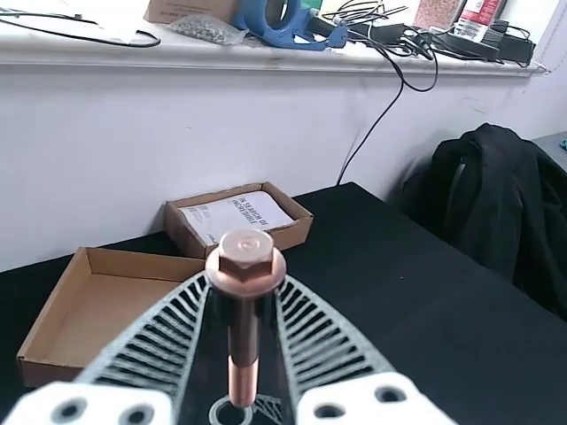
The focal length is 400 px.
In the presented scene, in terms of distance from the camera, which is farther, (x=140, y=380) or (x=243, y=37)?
(x=243, y=37)

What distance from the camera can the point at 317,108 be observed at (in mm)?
675

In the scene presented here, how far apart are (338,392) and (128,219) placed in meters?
0.519

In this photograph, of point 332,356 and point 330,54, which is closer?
point 332,356

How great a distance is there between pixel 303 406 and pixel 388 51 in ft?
2.458

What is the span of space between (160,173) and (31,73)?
0.648 ft

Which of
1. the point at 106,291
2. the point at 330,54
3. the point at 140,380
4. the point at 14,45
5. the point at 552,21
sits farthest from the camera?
the point at 552,21

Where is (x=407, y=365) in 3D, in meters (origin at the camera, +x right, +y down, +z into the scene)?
(0.160, 0.192, 0.491)

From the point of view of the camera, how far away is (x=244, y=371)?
14.9 centimetres

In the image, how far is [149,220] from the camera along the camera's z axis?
1.877 ft

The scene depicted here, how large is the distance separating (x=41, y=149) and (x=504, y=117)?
1.333 metres

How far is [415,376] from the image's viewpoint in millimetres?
479

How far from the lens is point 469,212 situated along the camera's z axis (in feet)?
2.922

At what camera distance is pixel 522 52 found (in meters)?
1.036

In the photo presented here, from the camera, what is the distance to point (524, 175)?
954 millimetres

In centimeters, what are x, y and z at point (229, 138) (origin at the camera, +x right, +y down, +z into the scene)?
(-6.8, -10.1, 58.8)

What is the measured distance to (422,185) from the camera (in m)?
1.008

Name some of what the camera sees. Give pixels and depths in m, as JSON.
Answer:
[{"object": "black bag", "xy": [497, 203], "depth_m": 0.881}]
